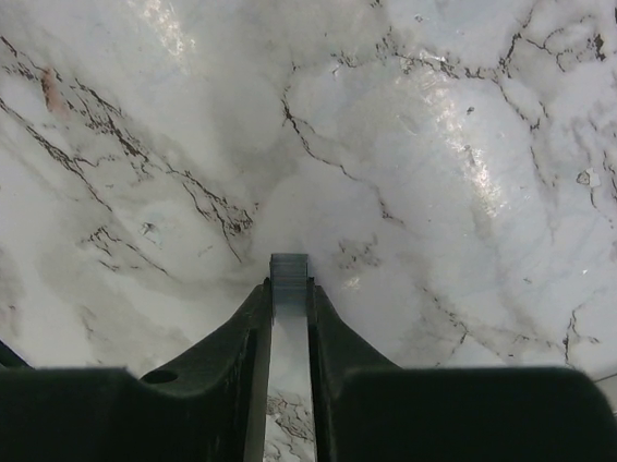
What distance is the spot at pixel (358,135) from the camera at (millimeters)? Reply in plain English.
The spot at pixel (358,135) lies at roughly 127 millimeters from the camera.
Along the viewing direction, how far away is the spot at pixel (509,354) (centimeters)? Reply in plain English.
The range from the camera to the spot at pixel (509,354) is 16.2 centimeters.
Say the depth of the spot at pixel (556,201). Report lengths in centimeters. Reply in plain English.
The spot at pixel (556,201) lies at roughly 13.4 centimeters from the camera.
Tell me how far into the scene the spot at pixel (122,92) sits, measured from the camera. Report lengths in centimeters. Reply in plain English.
The camera sees the spot at pixel (122,92) at a depth of 12.4 centimeters.
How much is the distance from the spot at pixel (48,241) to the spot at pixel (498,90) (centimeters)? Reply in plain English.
The real-world distance between the spot at pixel (48,241) and the spot at pixel (498,90) is approximately 15.3 centimeters.
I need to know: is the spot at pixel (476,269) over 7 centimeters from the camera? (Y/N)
Y
